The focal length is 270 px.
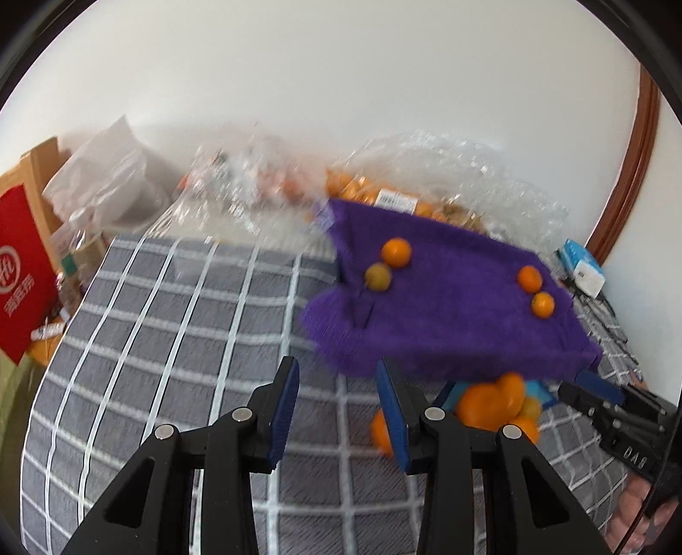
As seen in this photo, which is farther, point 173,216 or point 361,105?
point 361,105

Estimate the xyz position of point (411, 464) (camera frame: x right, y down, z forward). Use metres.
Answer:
(0.021, 0.053, 0.060)

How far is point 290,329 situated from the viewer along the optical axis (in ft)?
0.643

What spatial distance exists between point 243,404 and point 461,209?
0.407 meters

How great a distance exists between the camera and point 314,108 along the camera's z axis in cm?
37.7

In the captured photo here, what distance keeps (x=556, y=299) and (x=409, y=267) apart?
9.19 inches

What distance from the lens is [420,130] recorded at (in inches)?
15.60

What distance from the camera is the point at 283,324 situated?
19.9cm

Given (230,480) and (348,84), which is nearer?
(230,480)

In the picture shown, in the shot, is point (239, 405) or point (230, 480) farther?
point (239, 405)

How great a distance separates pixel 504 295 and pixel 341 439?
269 millimetres

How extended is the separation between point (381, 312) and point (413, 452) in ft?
0.550

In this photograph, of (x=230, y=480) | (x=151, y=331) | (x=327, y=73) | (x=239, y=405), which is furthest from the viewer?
(x=327, y=73)

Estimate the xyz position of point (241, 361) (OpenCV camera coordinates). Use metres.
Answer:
(-0.070, 0.059, 0.171)

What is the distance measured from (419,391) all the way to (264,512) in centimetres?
11.1

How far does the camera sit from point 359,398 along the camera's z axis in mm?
169

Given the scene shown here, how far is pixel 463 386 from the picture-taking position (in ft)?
0.615

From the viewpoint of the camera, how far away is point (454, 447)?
0.057 m

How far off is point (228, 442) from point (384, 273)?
0.661 feet

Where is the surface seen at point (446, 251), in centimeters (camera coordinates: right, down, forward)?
(14.2, -3.7, 33.6)

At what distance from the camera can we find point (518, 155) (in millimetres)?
402

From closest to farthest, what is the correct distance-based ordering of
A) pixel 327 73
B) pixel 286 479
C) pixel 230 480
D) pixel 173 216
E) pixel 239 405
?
1. pixel 230 480
2. pixel 286 479
3. pixel 239 405
4. pixel 173 216
5. pixel 327 73

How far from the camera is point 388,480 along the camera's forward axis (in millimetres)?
125
